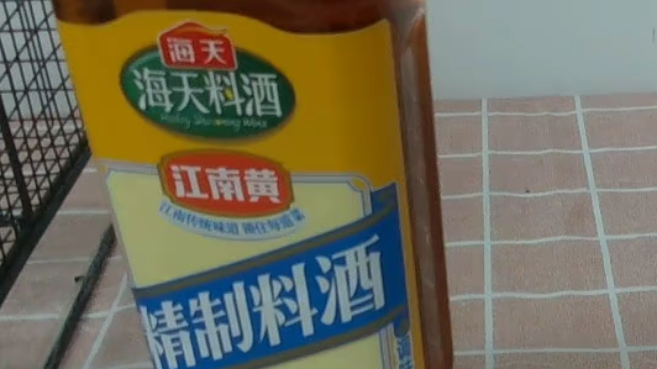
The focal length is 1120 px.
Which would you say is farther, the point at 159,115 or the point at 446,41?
the point at 446,41

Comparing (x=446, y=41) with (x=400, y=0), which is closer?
(x=400, y=0)

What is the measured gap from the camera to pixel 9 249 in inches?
16.44

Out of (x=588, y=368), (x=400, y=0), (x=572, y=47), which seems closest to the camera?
(x=400, y=0)

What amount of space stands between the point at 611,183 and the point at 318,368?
0.26 meters

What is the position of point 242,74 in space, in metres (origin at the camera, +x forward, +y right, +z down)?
(0.237, -0.017, -0.022)

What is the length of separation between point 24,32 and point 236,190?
0.847ft

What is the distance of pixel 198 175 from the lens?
253 mm

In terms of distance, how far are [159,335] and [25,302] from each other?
18.8 centimetres

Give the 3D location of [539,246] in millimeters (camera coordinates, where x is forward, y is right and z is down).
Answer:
(451, 85, 24)

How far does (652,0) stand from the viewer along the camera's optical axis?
0.54 m

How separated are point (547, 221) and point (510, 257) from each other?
0.03 m

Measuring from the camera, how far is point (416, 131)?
255 mm

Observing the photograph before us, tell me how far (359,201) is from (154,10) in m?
0.06

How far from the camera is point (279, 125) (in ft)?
0.79

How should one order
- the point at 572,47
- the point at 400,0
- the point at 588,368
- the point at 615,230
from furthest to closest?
the point at 572,47
the point at 615,230
the point at 588,368
the point at 400,0

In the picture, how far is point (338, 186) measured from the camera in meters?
0.25

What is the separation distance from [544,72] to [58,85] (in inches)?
9.00

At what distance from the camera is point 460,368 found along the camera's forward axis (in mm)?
385

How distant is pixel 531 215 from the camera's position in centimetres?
47.2

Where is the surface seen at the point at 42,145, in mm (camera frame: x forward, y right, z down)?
(481, -112, -14)

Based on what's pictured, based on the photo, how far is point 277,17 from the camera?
0.23 m
